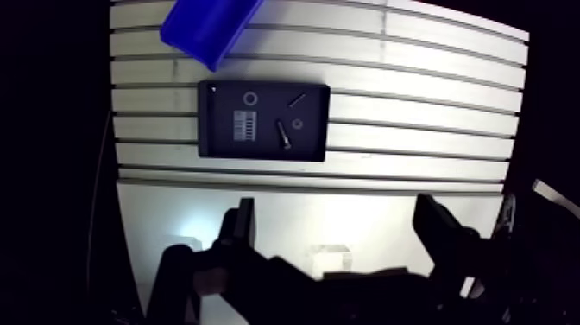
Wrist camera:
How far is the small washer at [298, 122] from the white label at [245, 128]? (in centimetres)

9

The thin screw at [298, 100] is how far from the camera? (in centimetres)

53

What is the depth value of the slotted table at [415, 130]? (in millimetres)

560

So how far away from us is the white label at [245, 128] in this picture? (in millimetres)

549

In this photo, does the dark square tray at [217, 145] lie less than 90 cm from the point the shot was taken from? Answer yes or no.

Yes

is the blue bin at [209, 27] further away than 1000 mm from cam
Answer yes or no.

No

